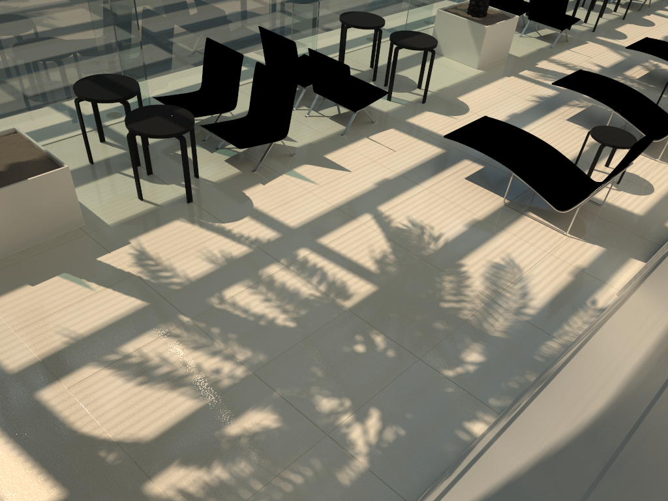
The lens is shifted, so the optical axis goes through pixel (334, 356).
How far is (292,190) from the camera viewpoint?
6.46 metres

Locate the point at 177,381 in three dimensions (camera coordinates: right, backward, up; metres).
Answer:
(-1.22, -4.42, -0.20)

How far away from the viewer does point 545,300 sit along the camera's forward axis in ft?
18.0

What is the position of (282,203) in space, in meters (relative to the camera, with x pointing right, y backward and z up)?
(-0.56, -6.25, 1.68)

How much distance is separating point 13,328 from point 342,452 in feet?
9.50

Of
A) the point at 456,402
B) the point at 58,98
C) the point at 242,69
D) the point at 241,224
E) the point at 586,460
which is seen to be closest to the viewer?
the point at 586,460

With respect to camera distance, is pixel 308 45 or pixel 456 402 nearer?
pixel 456 402

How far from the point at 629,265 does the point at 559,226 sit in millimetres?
866

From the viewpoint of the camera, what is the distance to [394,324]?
5077 mm

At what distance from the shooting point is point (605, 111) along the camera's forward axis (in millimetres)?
8758

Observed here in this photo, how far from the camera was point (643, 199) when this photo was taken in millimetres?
6977

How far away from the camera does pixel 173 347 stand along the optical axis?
467cm

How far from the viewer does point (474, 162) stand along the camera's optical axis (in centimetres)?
727

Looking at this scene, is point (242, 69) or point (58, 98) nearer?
point (58, 98)

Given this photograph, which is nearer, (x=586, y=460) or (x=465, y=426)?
(x=586, y=460)

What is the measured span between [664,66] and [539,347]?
8566 millimetres

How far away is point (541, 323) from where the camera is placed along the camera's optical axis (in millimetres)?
5256

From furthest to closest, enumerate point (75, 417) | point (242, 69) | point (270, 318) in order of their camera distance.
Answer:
point (242, 69) → point (270, 318) → point (75, 417)

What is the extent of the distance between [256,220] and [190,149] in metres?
1.67

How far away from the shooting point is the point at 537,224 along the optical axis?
6.40 meters

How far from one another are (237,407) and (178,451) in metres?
0.56

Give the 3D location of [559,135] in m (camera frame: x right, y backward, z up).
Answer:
(3.18, -8.03, 3.12)

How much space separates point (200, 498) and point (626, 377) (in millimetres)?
3576
